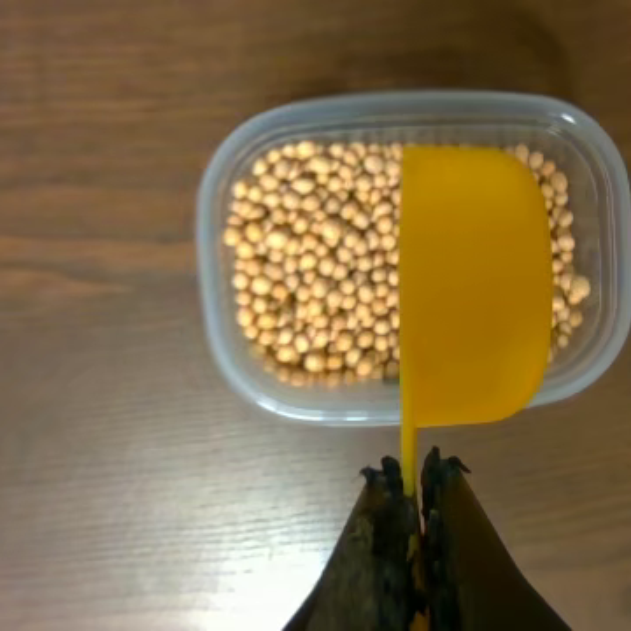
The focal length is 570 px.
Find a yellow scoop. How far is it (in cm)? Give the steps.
Pixel: (475, 237)
Endpoints: (403, 320), (550, 318)
Size in the image = √((550 - 403)² + (320 - 318)²) = 147 px
Real size ≈ 2.7 cm
Depth = focal length · real size / size in the image = 570 · 2.7 / 147 = 10.5 cm
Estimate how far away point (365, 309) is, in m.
0.23
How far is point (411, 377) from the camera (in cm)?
9.8
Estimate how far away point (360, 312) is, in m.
0.23
